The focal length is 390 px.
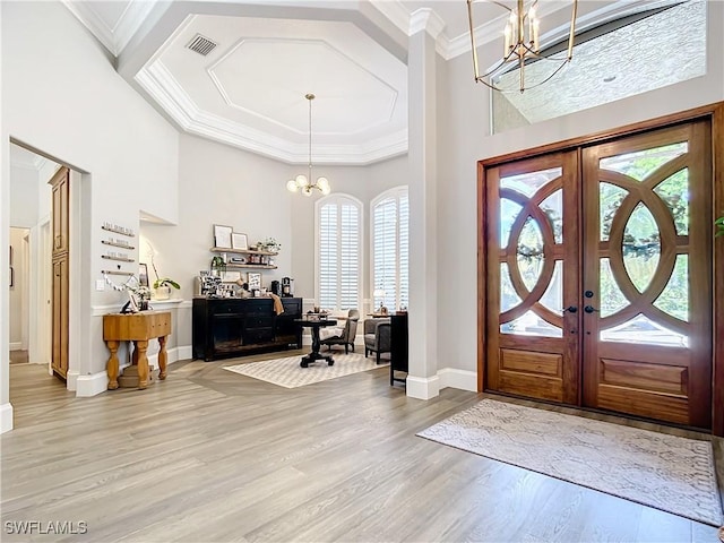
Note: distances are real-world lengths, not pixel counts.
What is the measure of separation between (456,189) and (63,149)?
161 inches

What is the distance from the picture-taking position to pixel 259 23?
4305 millimetres

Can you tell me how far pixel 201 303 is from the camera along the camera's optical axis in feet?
21.0

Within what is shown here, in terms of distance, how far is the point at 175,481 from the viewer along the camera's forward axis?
2.36 meters

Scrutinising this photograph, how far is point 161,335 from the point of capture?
4.94 m

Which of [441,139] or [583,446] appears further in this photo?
[441,139]

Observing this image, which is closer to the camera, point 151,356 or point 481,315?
point 481,315

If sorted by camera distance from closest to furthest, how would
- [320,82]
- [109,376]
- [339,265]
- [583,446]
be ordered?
[583,446] → [109,376] → [320,82] → [339,265]

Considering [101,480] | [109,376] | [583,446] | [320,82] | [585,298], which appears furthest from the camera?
[320,82]

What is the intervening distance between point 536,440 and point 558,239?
1.96m

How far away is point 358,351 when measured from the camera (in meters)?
7.17

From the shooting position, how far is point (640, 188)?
3445 millimetres

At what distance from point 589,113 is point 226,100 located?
5025mm

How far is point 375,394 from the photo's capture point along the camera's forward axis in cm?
428

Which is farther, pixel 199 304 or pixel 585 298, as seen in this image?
pixel 199 304

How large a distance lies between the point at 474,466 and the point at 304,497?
43.6 inches

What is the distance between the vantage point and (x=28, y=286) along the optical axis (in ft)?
23.2

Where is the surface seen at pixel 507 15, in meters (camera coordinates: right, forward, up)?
(1.49, 4.04, 2.63)

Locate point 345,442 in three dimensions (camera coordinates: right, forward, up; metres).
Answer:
(-0.12, 2.94, -1.28)

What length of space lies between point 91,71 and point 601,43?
5305 millimetres

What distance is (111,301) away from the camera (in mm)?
4688

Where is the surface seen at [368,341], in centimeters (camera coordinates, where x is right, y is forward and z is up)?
(10, 649, -115)

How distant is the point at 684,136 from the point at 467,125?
1974mm
